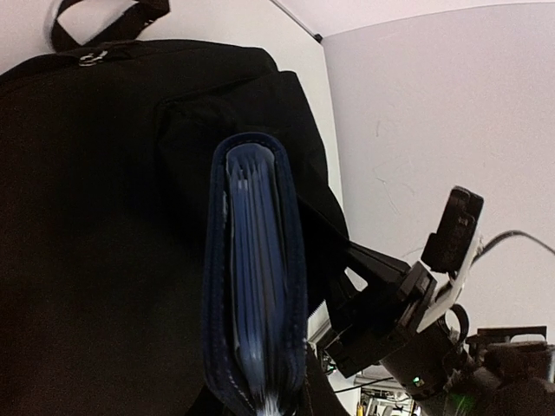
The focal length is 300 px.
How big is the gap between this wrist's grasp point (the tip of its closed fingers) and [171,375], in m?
0.134

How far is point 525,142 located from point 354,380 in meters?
0.828

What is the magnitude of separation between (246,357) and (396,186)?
733 mm

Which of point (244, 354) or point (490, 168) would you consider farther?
point (490, 168)

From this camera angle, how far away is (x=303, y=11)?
63.9cm

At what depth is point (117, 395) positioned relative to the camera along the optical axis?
14.3cm

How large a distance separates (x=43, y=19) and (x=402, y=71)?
2.516ft

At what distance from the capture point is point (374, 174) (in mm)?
742

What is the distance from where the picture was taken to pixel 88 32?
21.2 centimetres

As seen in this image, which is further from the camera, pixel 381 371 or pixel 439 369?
pixel 381 371

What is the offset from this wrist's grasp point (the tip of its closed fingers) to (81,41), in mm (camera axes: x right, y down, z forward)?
(-176, -202, 113)

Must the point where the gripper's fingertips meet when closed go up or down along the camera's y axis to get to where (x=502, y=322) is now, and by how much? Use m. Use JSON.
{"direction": "down", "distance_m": 0.266}

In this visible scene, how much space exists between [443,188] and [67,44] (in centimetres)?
77.1

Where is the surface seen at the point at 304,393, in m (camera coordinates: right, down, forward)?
(0.008, 0.045, 0.060)

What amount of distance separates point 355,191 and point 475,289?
0.423 metres

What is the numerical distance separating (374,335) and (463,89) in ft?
2.294

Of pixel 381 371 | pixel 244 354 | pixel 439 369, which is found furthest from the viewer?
pixel 381 371

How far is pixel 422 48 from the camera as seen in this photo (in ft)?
2.085

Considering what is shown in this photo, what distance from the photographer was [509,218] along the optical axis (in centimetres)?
55.9

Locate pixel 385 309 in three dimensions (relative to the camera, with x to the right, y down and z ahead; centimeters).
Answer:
(7.7, 7.1, 17.8)

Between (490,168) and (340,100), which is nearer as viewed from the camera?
(490,168)

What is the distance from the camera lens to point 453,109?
0.616 m

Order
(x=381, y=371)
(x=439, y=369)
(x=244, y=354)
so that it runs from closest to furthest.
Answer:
1. (x=244, y=354)
2. (x=439, y=369)
3. (x=381, y=371)

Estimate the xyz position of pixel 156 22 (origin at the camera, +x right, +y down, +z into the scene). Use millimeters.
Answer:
(-133, -210, 285)

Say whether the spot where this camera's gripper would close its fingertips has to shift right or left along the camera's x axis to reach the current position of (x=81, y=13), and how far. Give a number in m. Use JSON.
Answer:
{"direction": "left", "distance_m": 0.182}

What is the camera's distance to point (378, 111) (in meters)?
0.720

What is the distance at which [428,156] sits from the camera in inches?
26.08
